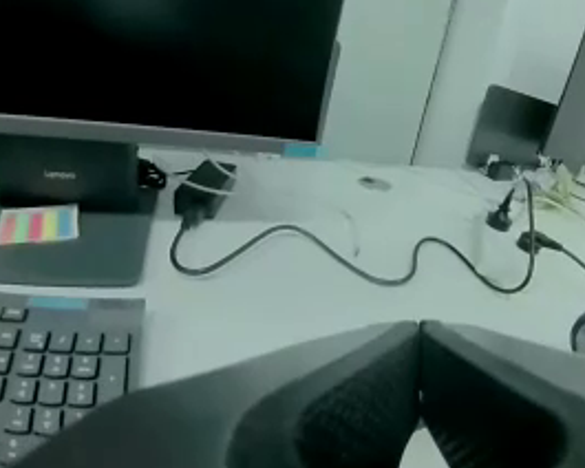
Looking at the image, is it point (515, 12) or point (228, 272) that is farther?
point (515, 12)

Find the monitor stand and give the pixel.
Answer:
(62, 182)

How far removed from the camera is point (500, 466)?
69 mm

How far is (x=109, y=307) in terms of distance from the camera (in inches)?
10.28

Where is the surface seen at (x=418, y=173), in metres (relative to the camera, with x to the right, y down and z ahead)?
(0.289, -0.138, 0.729)

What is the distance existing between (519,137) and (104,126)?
37.56 inches

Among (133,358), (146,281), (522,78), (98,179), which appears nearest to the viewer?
(133,358)

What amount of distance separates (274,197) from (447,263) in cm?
26.9

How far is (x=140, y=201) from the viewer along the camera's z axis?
0.428 meters

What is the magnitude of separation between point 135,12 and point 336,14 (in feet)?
0.596

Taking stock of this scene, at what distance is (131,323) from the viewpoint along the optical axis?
0.832ft

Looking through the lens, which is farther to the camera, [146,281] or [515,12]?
[515,12]

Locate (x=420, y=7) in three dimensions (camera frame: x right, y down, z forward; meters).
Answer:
(0.339, -0.660, 0.774)

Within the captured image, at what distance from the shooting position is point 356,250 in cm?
41.5

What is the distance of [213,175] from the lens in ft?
1.576

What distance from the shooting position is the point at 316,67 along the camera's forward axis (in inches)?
11.92

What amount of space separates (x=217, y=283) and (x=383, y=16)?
0.838 m

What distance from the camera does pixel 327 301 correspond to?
333 mm
